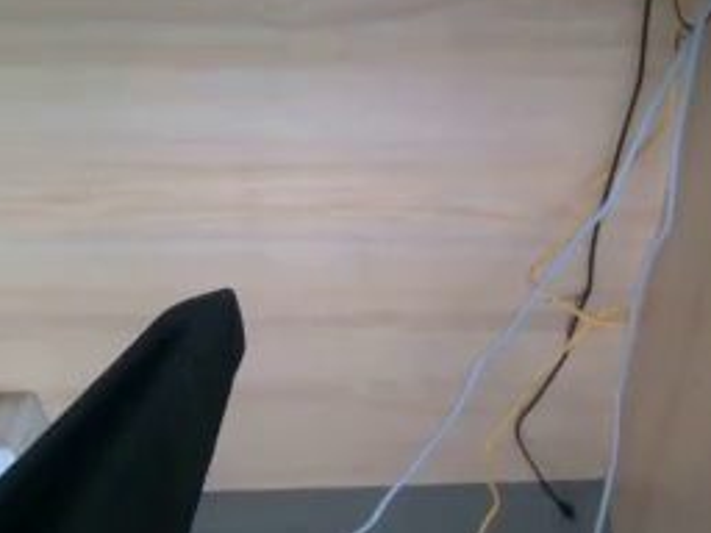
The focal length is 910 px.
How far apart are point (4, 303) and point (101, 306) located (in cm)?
9.4

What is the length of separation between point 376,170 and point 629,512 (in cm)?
48.4

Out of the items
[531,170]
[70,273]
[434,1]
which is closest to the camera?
[434,1]

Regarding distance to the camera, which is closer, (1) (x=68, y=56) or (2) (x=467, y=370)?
(1) (x=68, y=56)

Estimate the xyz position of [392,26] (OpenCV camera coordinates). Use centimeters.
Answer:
(3.2, -19.1, 76.7)

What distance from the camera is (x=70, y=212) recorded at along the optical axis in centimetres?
92.0

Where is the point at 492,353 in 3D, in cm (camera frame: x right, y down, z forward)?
(15.0, 9.7, 99.6)

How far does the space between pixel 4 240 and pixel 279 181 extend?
275mm

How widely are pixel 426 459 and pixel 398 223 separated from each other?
1.207 feet

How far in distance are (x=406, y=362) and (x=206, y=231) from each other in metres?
0.26

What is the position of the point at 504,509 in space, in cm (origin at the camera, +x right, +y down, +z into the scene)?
(18.2, 30.4, 111.1)

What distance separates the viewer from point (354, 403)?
1068 mm

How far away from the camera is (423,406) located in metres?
1.06

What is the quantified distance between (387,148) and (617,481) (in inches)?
19.59

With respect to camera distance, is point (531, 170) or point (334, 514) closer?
point (531, 170)

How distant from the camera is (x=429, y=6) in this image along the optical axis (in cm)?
75.3

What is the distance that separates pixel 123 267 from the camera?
95.9 cm

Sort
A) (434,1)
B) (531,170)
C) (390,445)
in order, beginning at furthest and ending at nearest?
(390,445)
(531,170)
(434,1)

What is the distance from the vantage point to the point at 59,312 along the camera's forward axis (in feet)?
3.30

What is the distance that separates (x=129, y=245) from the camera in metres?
0.94

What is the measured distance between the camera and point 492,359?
1.00m

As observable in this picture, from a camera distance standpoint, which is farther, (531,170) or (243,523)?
(243,523)

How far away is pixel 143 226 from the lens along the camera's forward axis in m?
0.93
